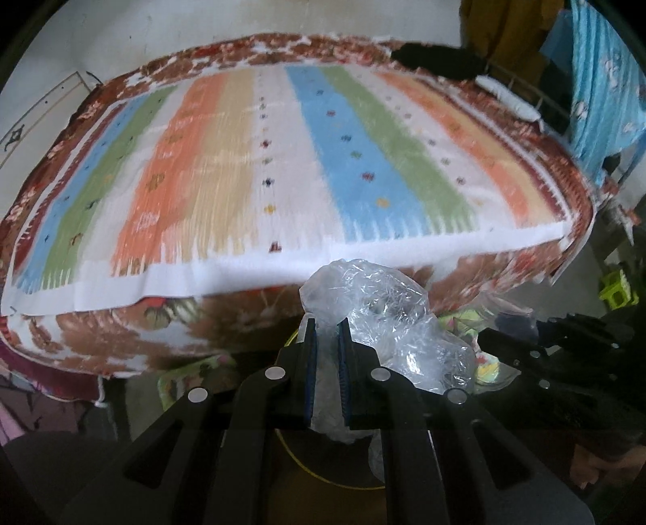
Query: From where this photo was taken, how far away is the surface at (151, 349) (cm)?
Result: 31.6
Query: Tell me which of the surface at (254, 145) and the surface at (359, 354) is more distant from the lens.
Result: surface at (254, 145)
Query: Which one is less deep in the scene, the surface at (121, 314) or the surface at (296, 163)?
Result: surface at (121, 314)
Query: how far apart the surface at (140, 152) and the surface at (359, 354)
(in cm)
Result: 55.5
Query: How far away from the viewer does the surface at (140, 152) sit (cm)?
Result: 36.6
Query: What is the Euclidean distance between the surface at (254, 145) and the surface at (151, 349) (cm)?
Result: 38.5
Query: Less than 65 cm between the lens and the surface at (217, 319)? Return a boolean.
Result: True
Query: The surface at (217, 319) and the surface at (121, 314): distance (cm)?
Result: 13.2
